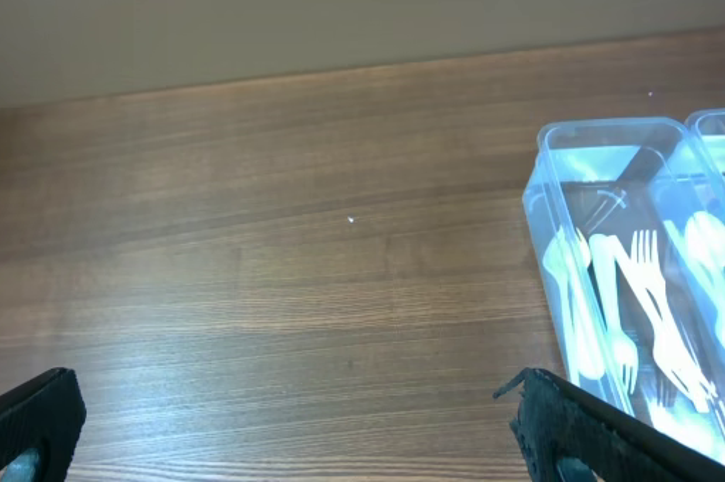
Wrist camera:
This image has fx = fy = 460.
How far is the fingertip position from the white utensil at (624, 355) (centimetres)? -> The fingertips are 44.2 cm from the white utensil at (624, 355).
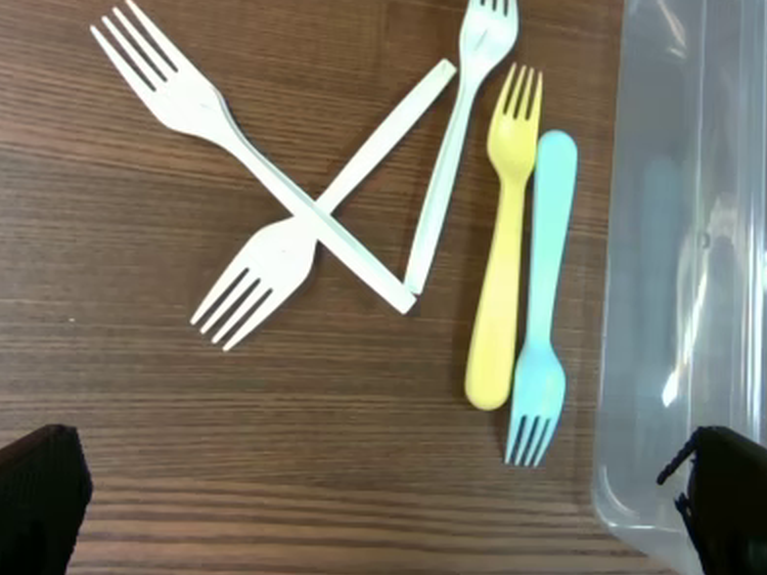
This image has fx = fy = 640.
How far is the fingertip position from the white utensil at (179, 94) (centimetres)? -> The fingertips are 21.0 cm from the white utensil at (179, 94).
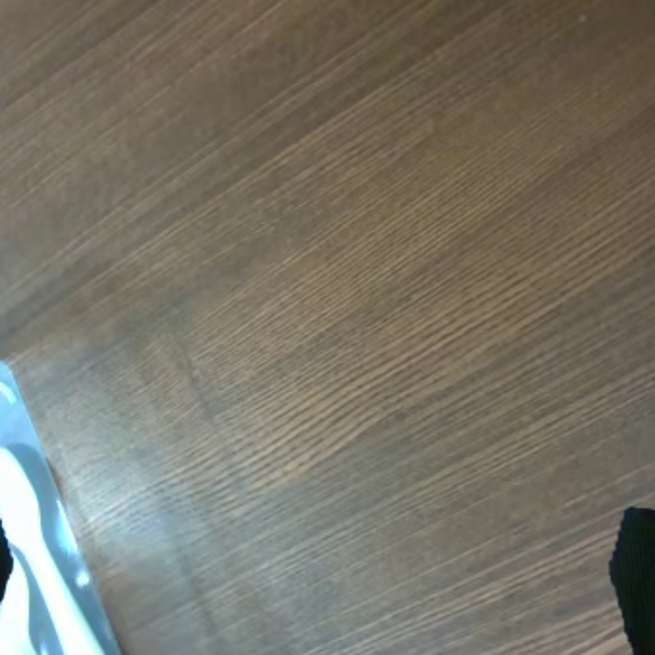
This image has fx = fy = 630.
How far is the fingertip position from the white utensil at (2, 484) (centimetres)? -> The fingertips are 29.2 cm from the white utensil at (2, 484).
